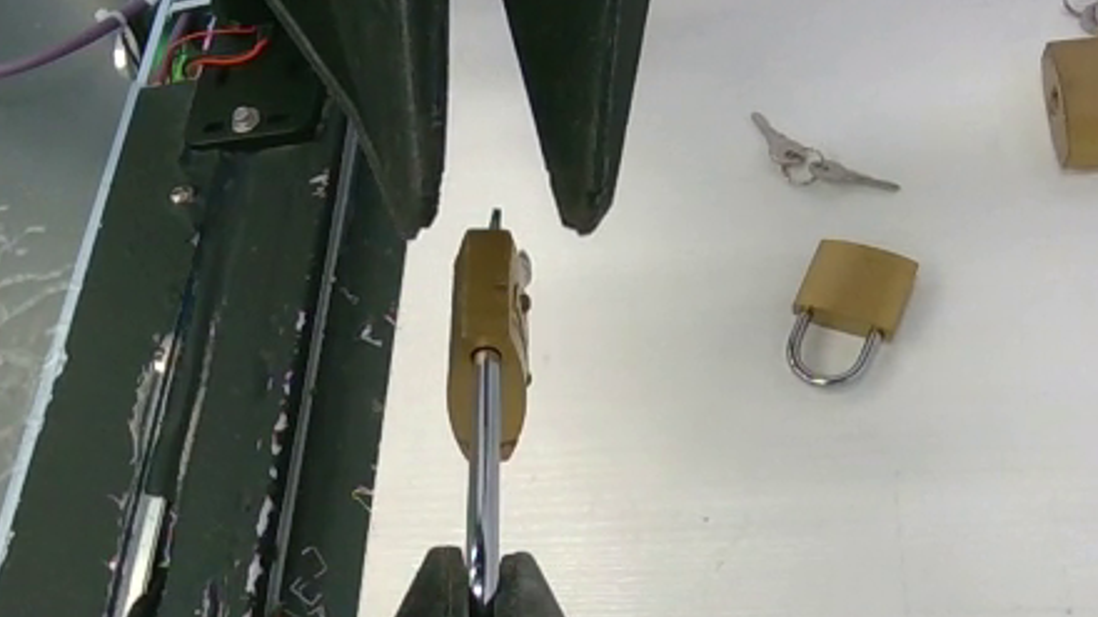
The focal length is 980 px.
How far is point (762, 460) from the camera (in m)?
0.350
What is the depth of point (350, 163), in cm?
48.0
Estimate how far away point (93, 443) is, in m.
0.424
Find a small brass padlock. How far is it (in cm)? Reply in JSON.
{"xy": [854, 296], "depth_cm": 35.4}
